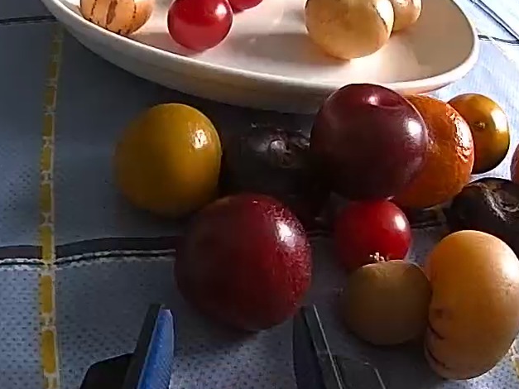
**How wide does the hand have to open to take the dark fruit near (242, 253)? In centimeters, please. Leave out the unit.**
3.8

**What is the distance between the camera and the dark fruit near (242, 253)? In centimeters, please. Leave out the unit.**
13.6

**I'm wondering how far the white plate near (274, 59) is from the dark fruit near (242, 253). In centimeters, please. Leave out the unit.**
14.5

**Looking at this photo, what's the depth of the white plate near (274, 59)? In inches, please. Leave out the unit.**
9.9

